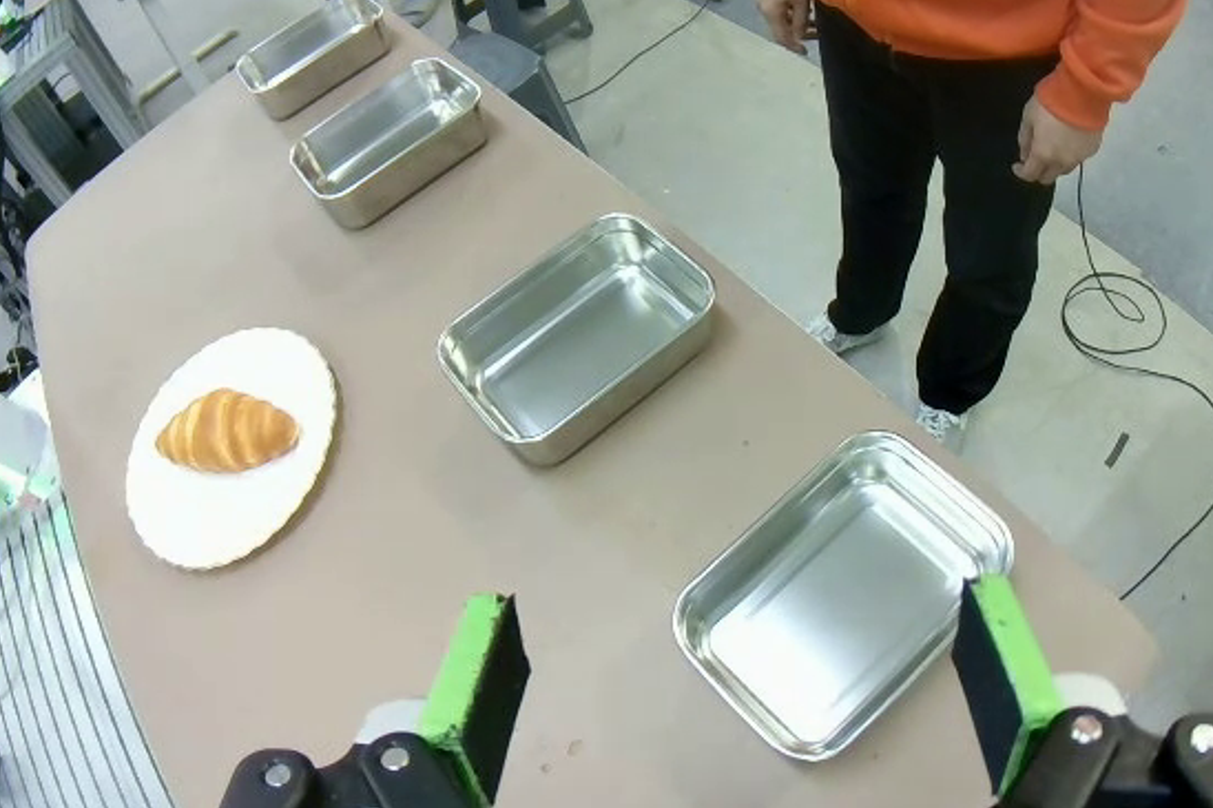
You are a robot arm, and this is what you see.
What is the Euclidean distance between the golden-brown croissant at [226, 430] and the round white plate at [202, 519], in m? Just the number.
0.076

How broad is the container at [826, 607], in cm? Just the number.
18.4

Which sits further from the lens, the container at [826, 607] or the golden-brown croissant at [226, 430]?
golden-brown croissant

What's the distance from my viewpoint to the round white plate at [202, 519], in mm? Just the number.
548

